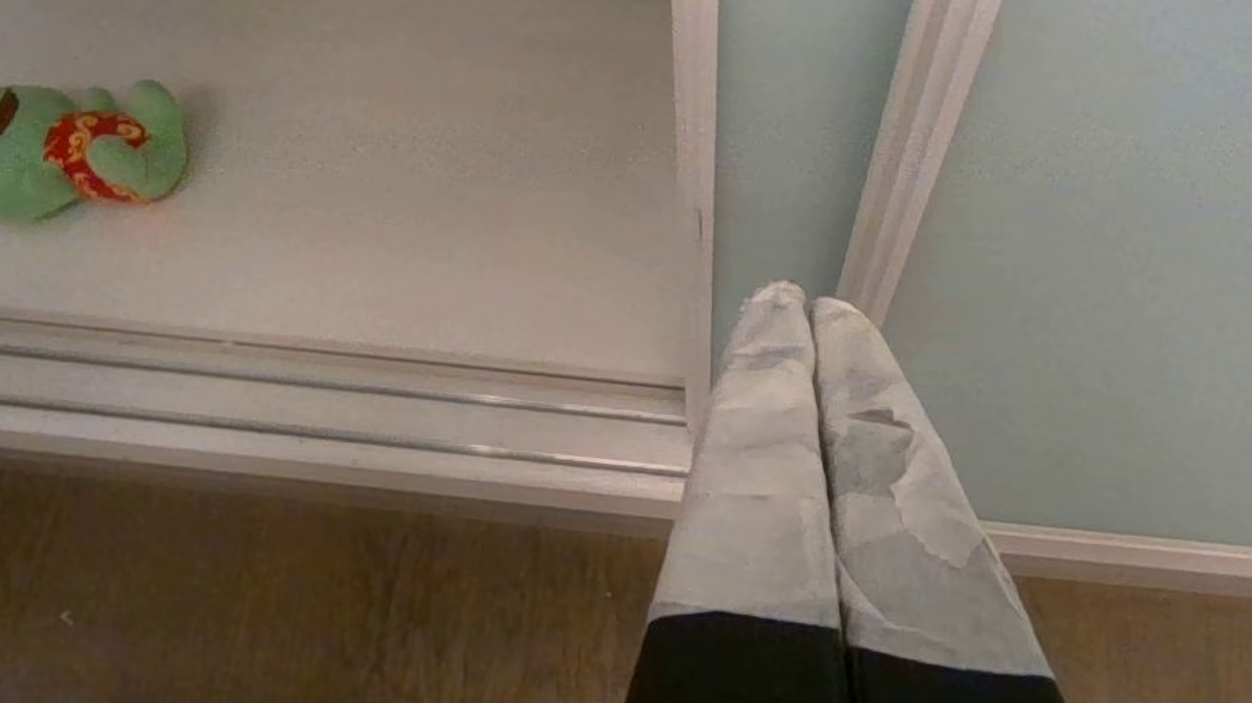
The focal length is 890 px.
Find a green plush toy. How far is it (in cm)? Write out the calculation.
Position in the image: (24, 154)
Edge pixels: (38, 88), (44, 216)
Size in pixels = sqrt((44 - 38)^2 + (216 - 88)^2) = 128 px
True size ≈ 10.4 cm
Distance = focal length * true size / size in pixels = 890 * 10.4 / 128 = 72.3 cm
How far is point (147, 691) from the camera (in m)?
0.67
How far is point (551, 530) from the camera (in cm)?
74.0
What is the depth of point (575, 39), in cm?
86.2
